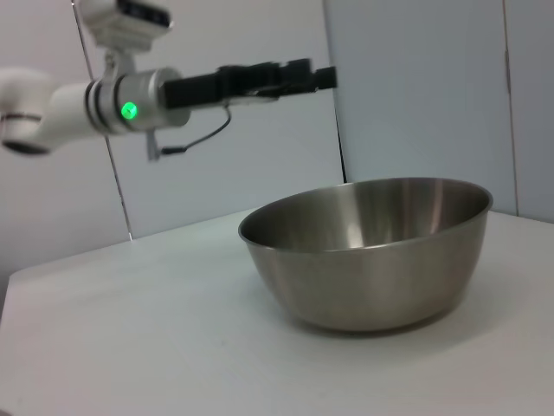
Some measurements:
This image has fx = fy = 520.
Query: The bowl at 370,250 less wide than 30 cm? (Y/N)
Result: Y
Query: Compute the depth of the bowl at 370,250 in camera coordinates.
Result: 38.9 cm
